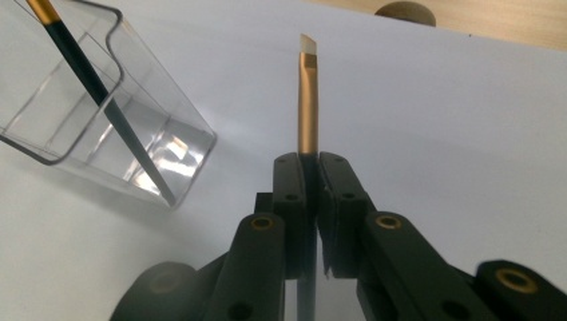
Less than 70 mm from the camera: is that where the spot at (39,24) is? (Y/N) Answer: N
is the spot at (64,272) further away than 76 mm from cam
(Y/N) Answer: Y
The spot at (463,257): less than 300 mm from camera? (Y/N) Answer: Y
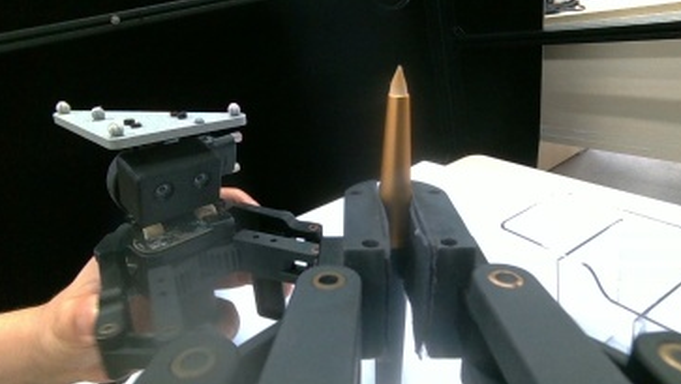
Less than 1100 mm from the camera: is that where the spot at (603,160) is? (Y/N) Answer: N
is the spot at (233,85) further away than 500 mm from cam
(Y/N) Answer: Y
The spot at (509,38): less than 2000 mm from camera? (Y/N) Answer: Y
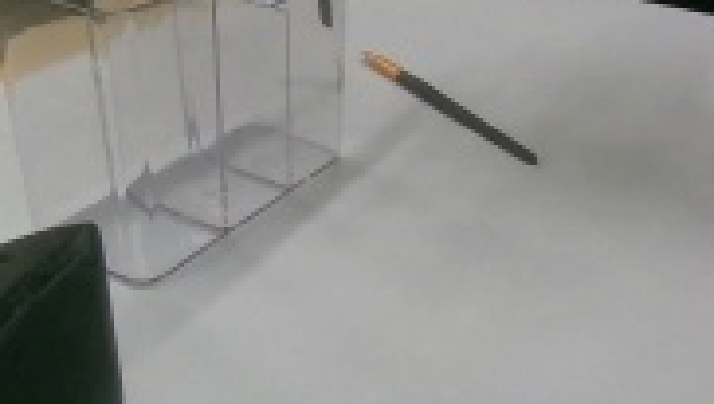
Less than 130 mm from the camera: is that where the spot at (468,249) is? (Y/N) Answer: N
is the spot at (402,339) further away than 400 mm from cam
(Y/N) Answer: N
The spot at (429,107): less than 1000 mm from camera? (Y/N) Answer: Y
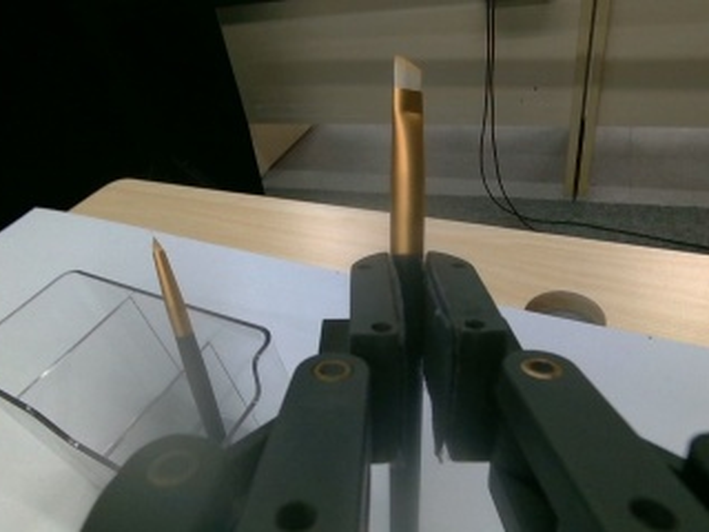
Less than 800 mm from the camera: is that where the spot at (543,256) is? (Y/N) Answer: Y
is the spot at (54,185) further away than 610 mm from cam
(Y/N) Answer: Y
The spot at (291,273): less than 850 mm from camera? (Y/N) Answer: Y
